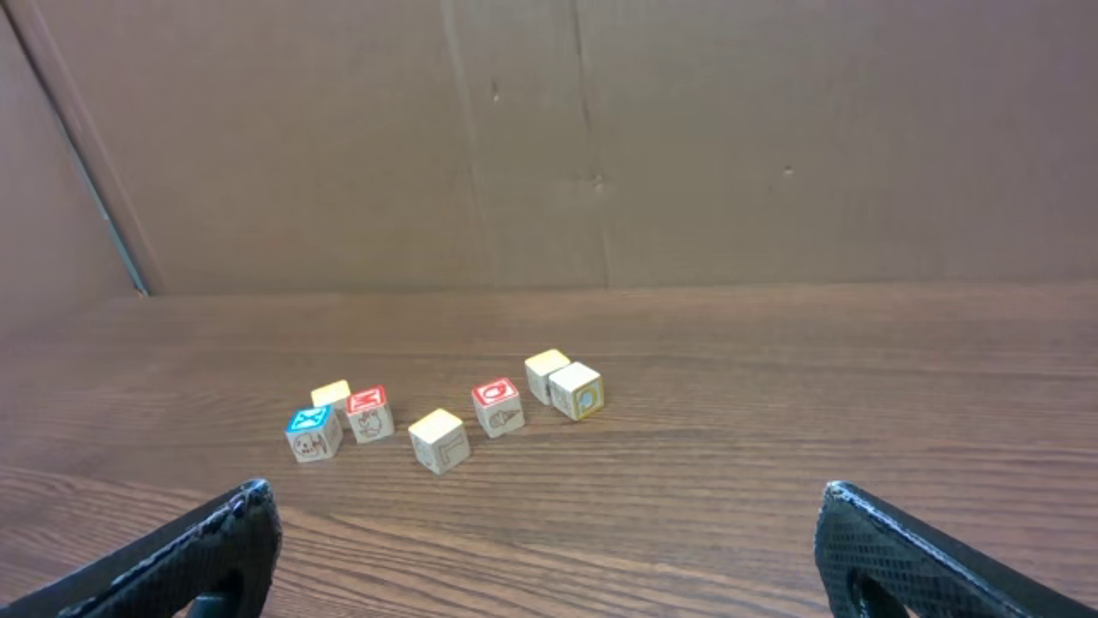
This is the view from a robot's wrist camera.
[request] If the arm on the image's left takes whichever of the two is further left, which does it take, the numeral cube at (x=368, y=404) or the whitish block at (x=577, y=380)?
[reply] The numeral cube.
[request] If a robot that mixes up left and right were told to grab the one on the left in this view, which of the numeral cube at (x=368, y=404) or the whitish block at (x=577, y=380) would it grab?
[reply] The whitish block.
